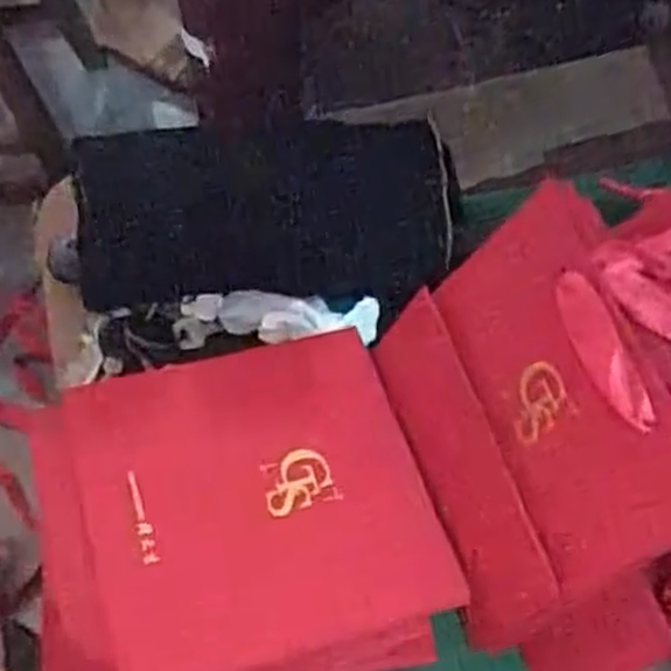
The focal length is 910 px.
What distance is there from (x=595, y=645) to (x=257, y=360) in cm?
18.6

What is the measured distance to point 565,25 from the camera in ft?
1.74

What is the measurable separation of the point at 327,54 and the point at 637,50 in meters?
0.19

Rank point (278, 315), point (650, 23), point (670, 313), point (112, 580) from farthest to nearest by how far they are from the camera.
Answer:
point (650, 23) > point (278, 315) > point (112, 580) > point (670, 313)

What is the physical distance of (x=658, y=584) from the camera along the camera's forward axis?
1.111 feet

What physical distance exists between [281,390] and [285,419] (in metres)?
0.01

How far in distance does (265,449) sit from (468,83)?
299mm

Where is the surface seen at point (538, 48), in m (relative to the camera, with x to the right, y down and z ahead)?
(0.121, -0.172, 0.547)

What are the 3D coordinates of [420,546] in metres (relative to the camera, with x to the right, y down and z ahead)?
(0.035, 0.087, 0.375)

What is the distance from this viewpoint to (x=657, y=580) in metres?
0.34

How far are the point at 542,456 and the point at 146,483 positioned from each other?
0.16 meters

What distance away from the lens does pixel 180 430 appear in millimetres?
392

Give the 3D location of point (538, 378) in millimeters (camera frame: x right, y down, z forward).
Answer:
(78, 17, 350)

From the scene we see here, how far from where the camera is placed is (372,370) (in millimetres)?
419

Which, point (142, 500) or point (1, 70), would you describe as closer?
point (142, 500)

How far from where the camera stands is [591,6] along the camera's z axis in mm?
520

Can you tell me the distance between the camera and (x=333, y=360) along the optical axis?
16.60 inches

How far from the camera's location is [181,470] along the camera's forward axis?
0.38 metres

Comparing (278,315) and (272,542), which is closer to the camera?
(272,542)

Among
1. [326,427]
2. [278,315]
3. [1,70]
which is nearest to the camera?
[326,427]

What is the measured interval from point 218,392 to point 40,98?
3.284 feet

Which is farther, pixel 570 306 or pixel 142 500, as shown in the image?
pixel 142 500

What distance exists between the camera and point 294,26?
565 millimetres
